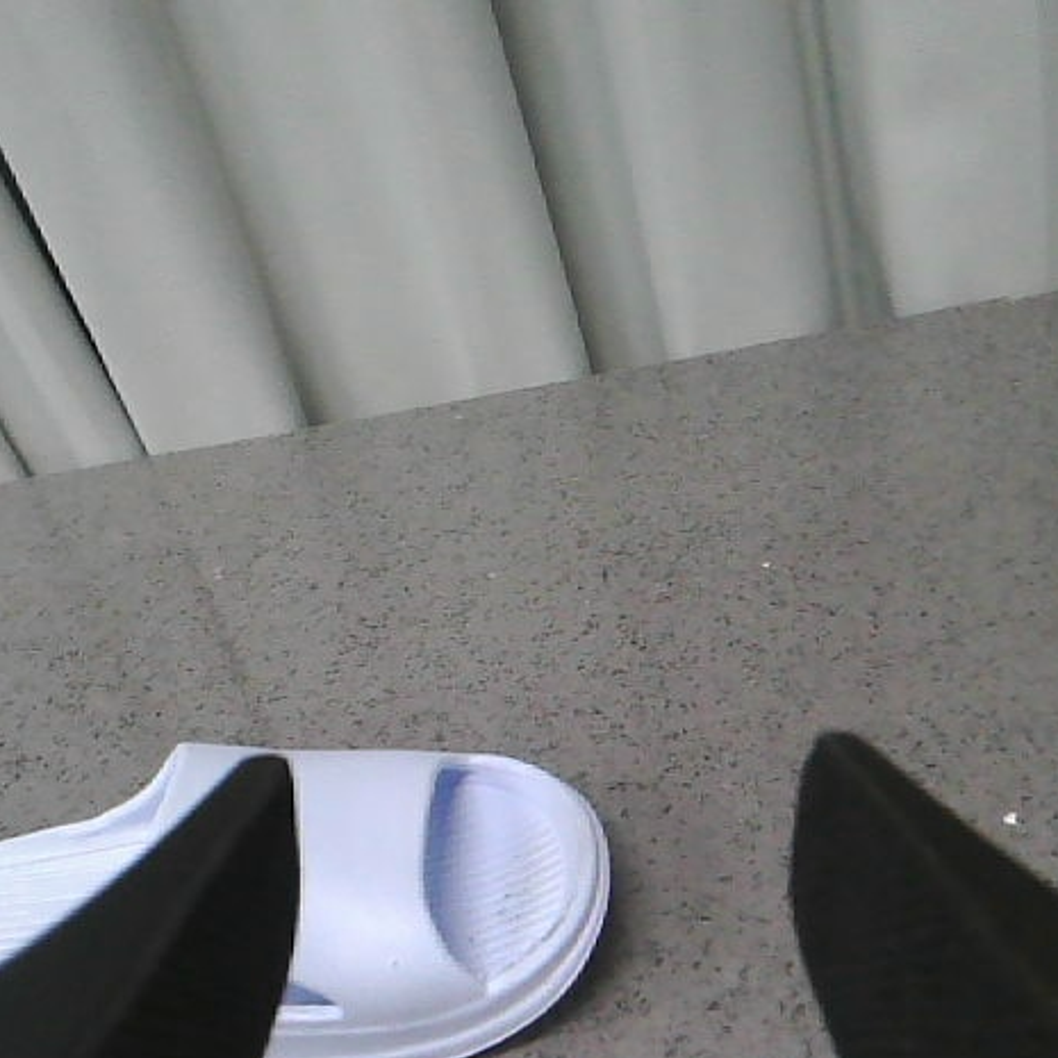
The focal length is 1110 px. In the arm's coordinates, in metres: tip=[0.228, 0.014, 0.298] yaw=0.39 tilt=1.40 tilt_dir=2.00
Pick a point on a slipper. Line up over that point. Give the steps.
Slipper: at (385, 888)
Spot straight below the gripper: below the picture
Gap right in the picture ≈ -0.076 m
Gap up in the picture ≈ 0.122 m
Picture right, in the arm's axes = (cos(yaw), sin(yaw)) = (cos(0.39), sin(0.39)) = (0.925, 0.380)
Picture up, in the arm's axes = (-sin(yaw), cos(yaw)) = (-0.380, 0.925)
Move = gap right · picture right + gap up · picture up = -0.076 · (0.925, 0.380) + 0.122 · (-0.380, 0.925) = (-0.117, 0.084) m
Target = tip + move = (0.228, 0.014) + (-0.117, 0.084) = (0.111, 0.098) m
Length of the move = √((-0.117)² + 0.084²) = 0.144 m
Already lined up (within 0.02 m)? 0.144 ≥ 0.02, so no
